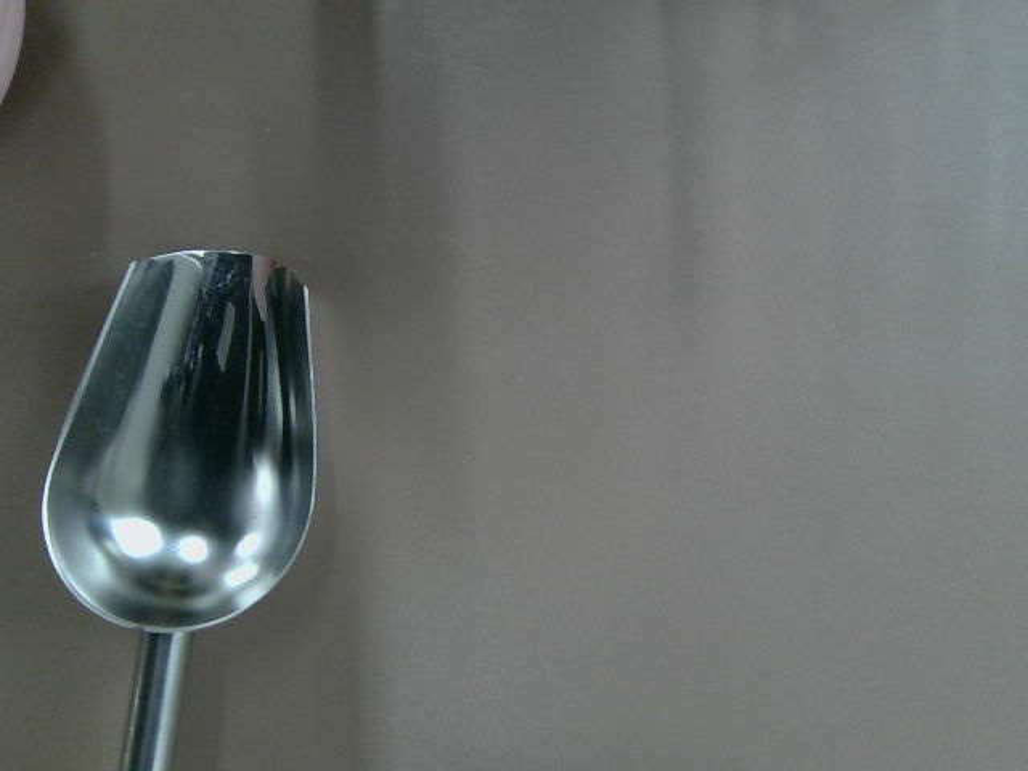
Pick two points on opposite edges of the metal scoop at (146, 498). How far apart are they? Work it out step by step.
Physical size ~ 9.4 cm
Endpoints: (50, 466), (299, 549)
Size in pixels = sqrt((299 - 50)**2 + (549 - 466)**2) = 262 px
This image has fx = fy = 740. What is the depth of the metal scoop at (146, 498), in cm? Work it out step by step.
Distance = focal length * physical size / size in pixels = 740 * 9.4 / 262 = 26.5 cm
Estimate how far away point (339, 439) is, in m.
0.316
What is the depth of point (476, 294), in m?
0.317
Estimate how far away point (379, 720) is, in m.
0.320
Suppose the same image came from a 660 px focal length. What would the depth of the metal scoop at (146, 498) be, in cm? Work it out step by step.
Distance = focal length * physical size / size in pixels = 660 * 9.4 / 262 = 23.7 cm
